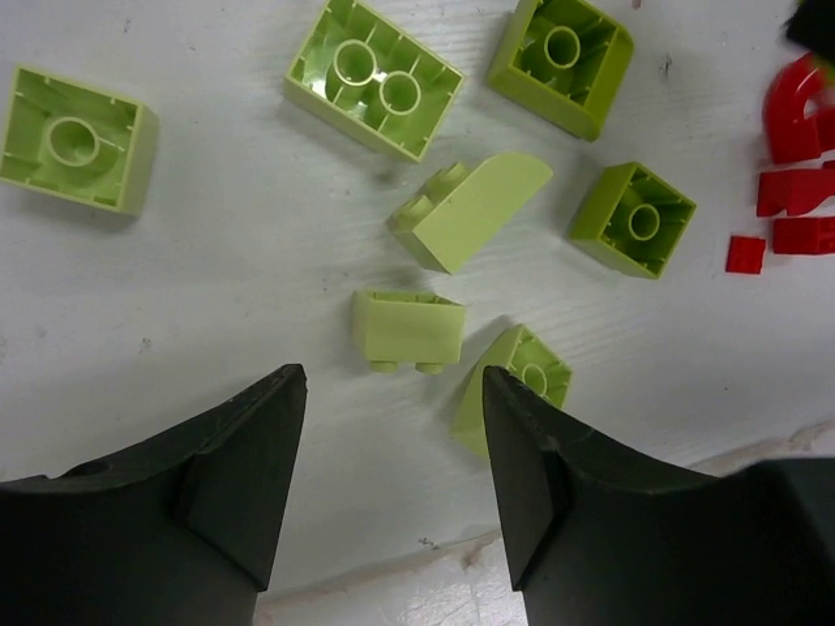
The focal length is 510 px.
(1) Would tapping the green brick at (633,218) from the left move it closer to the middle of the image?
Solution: no
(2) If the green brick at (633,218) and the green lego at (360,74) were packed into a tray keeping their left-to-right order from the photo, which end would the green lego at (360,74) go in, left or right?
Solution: left
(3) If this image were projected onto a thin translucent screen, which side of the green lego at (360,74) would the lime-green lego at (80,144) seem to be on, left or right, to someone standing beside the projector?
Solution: left
